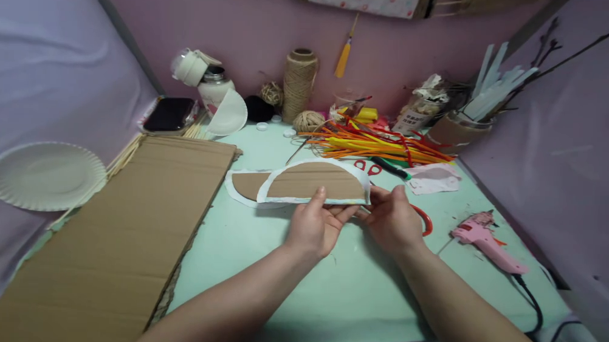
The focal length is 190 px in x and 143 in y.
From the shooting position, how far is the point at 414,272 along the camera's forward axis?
24.7cm

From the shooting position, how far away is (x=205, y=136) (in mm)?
451

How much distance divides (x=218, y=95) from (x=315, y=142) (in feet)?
0.84

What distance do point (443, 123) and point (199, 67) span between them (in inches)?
20.53

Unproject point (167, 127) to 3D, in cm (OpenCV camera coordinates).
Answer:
(-33.3, -13.8, 45.4)

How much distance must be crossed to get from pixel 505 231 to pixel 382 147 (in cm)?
31.0

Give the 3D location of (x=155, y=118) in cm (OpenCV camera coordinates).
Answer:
(-36.4, -17.0, 45.5)

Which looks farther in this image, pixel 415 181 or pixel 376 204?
pixel 415 181

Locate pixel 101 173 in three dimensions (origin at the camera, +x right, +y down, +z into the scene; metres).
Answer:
(-0.362, 0.006, 0.317)

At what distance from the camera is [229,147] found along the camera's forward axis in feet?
1.30

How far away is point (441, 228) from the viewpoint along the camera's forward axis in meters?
0.36

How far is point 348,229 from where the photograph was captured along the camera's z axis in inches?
13.26

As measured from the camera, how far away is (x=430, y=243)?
33.6cm

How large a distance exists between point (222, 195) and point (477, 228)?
462 mm

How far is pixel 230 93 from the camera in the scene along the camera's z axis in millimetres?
426

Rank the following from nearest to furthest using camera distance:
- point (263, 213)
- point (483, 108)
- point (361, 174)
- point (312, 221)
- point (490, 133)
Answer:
point (312, 221) < point (361, 174) < point (263, 213) < point (483, 108) < point (490, 133)

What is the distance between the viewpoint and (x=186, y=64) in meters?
0.36

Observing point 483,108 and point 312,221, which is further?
point 483,108

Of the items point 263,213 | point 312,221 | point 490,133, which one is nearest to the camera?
point 312,221

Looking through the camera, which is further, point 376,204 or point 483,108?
point 483,108

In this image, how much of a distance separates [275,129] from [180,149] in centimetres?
23.3

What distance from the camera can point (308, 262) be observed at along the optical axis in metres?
0.23

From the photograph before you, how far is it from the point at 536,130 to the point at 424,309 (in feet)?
1.45
